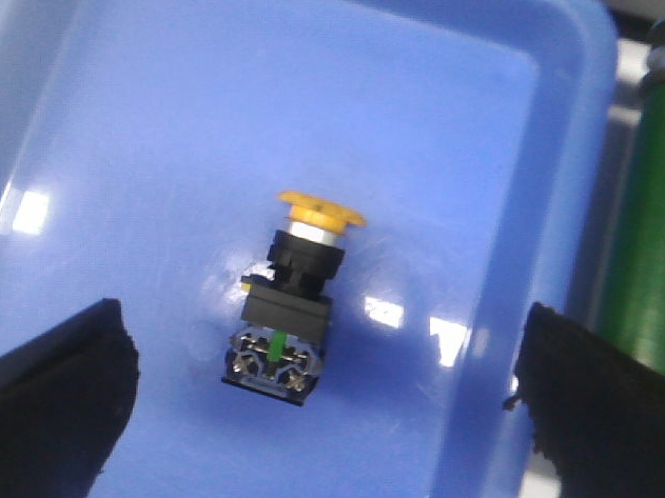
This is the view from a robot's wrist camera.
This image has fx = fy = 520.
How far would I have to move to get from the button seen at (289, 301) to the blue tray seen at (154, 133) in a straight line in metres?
about 0.107 m

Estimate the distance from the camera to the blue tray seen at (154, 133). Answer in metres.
about 0.240 m

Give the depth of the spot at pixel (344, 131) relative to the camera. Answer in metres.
about 0.243 m

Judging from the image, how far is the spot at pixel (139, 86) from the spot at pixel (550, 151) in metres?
about 0.186 m

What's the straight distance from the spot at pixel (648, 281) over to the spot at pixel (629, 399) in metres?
about 0.116 m

